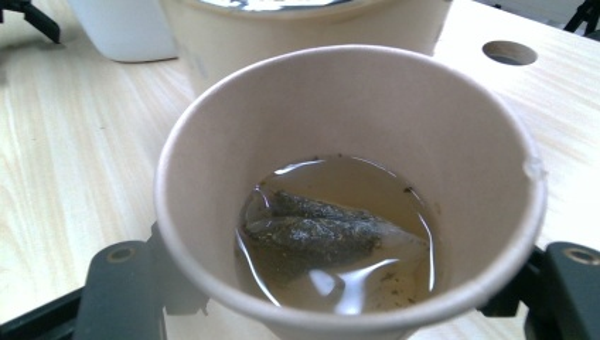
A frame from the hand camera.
Prompt: Can you tell me which is farther away, pixel (483, 207) or the cup at pixel (354, 142)?
Response: cup at pixel (354, 142)

Prompt: What is the range offset of pixel (457, 48) behind pixel (545, 262)? I need it in centimetres. Leave out the unit.
Response: 25.6

Prompt: What is the distance between pixel (74, 129) and pixel (327, 279), measured point to point? I need it in centimetres. Leave out the unit.
Response: 26.6

